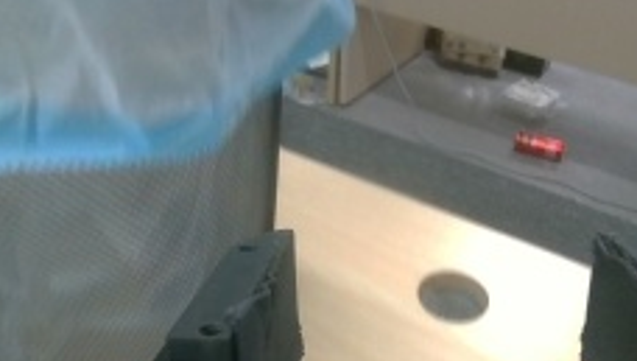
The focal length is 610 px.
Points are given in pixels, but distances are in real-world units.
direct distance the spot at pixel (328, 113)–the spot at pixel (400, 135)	26 centimeters.
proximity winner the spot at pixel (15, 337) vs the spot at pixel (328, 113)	The spot at pixel (15, 337).
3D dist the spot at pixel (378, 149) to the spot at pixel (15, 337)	153 centimeters.
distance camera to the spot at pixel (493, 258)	44 centimeters.
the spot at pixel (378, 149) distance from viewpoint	177 centimeters.
